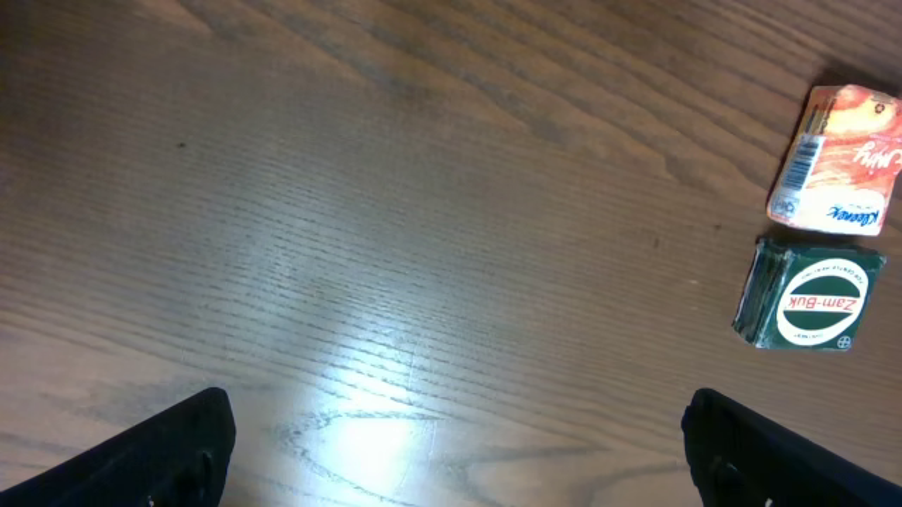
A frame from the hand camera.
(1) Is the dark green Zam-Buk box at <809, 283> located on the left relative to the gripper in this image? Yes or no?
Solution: no
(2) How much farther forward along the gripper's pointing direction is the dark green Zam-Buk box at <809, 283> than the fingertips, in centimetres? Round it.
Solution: Along the gripper's pointing direction, the dark green Zam-Buk box at <809, 283> lies ahead of the fingertips by 15 cm.
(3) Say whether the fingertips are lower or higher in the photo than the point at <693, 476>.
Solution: The fingertips are higher in the photo.
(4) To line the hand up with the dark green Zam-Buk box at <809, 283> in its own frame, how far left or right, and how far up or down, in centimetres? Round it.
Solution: To center the dark green Zam-Buk box at <809, 283> on the tool axis, the gripper moves 20 cm right and 6 cm down.
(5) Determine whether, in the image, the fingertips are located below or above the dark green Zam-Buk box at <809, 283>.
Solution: The fingertips appear below the dark green Zam-Buk box at <809, 283> in the image.
